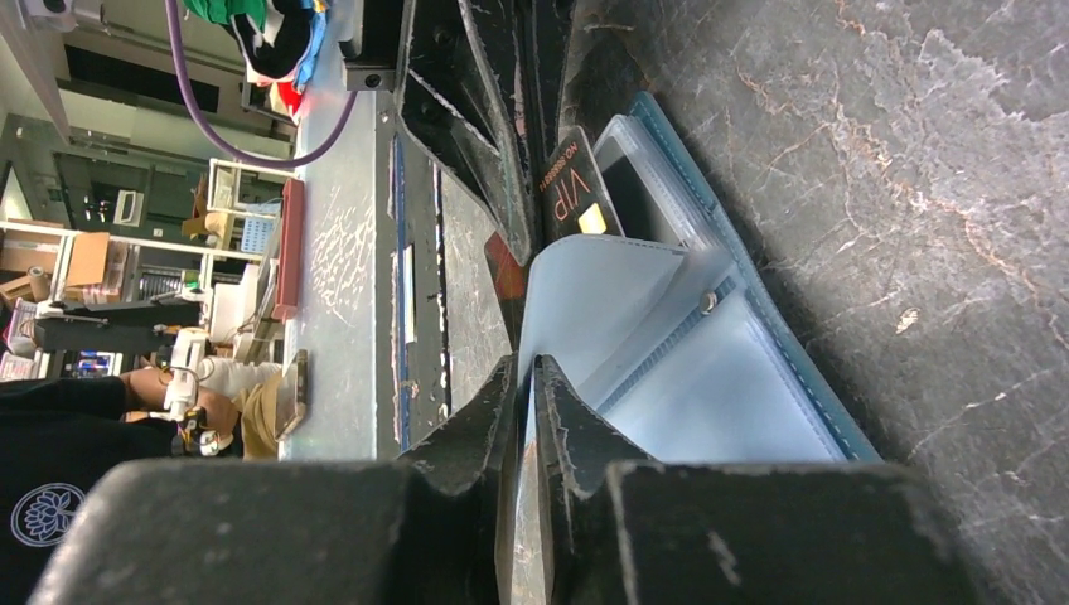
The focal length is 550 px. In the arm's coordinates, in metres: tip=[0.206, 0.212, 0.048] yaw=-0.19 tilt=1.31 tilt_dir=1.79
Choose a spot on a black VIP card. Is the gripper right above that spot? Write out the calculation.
Black VIP card: at (576, 204)
Where the gripper would land: (593, 369)
Offset right in the picture ≈ 0.007 m, after correcting for the viewing angle (in raw pixels, the point is left of the landing spot)
Offset up in the picture ≈ 0.047 m
Picture right, in the arm's axes = (cos(yaw), sin(yaw)) = (cos(-0.19), sin(-0.19)) = (0.982, -0.189)
Picture up, in the arm's axes = (-sin(yaw), cos(yaw)) = (0.189, 0.982)
Move = offset right · picture right + offset up · picture up = 0.007 · (0.982, -0.189) + 0.047 · (0.189, 0.982) = (0.016, 0.045) m
Goal = tip + move = (0.206, 0.212) + (0.016, 0.045) = (0.222, 0.257) m
Length of the move = √(0.016² + 0.045²) = 0.048 m
Lined up (within 0.02 m)? 0.048 ≥ 0.02, so no
